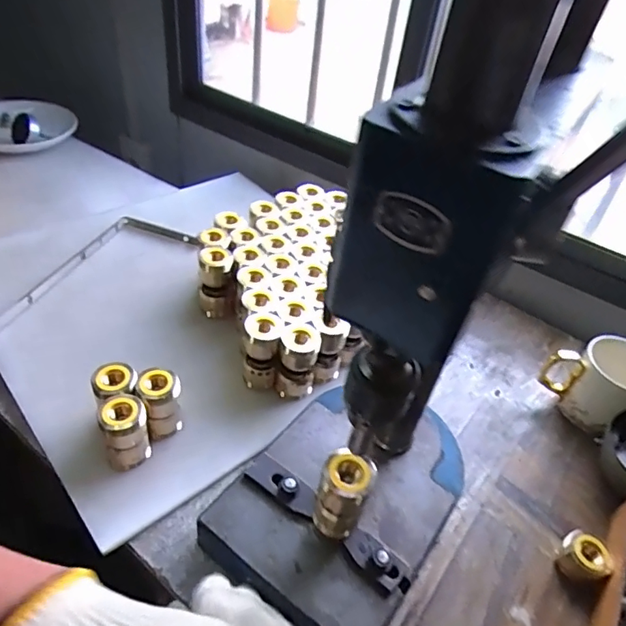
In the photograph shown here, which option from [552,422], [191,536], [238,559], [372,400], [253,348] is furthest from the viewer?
[552,422]

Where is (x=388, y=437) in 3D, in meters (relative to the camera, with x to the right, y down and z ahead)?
(0.075, 0.123, 0.508)

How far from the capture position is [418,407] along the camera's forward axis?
48.0 cm

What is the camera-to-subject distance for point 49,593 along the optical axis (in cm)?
24.6

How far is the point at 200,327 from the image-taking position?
2.200ft

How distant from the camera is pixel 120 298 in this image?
68.5 centimetres

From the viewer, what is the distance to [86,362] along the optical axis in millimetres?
603

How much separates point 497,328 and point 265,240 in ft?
1.169

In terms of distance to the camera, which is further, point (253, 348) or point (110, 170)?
point (110, 170)

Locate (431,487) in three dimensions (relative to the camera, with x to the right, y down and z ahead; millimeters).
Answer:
(113, 167, 489)

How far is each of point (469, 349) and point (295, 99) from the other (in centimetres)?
64.8

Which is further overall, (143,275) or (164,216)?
(164,216)

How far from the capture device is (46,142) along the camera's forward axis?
935 millimetres

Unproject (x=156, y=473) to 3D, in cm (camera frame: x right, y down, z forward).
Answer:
(-15.8, 16.2, 51.7)

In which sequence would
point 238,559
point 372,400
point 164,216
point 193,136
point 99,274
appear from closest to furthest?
point 372,400
point 238,559
point 99,274
point 164,216
point 193,136

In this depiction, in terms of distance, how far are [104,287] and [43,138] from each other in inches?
17.21

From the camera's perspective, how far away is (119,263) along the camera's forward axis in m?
0.727

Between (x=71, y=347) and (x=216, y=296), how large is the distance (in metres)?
0.183

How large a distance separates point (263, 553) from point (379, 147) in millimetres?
355

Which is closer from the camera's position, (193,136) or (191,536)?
(191,536)

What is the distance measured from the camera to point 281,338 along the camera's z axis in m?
0.553

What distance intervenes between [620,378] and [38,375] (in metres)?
0.664

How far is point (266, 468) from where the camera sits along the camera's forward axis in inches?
18.79
